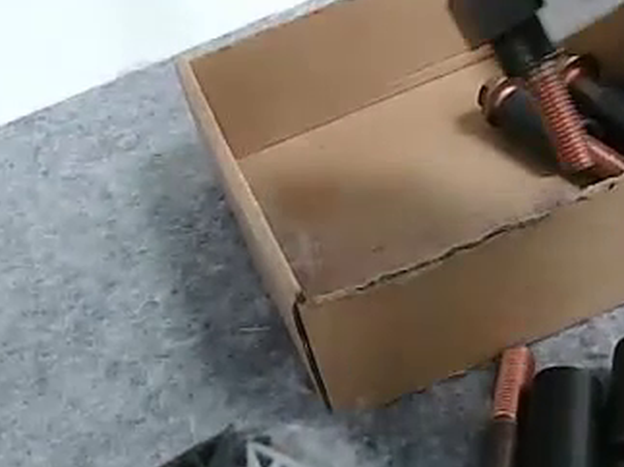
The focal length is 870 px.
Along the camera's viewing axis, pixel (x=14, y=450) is 27.1 cm out.
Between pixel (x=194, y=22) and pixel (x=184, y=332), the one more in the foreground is pixel (x=184, y=332).
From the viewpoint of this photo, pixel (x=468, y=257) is 22.0 cm away.
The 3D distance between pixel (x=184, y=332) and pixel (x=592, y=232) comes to 13.6 cm.
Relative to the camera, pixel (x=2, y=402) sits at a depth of 29.0 cm.
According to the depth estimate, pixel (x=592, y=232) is 23.0 cm from the camera.
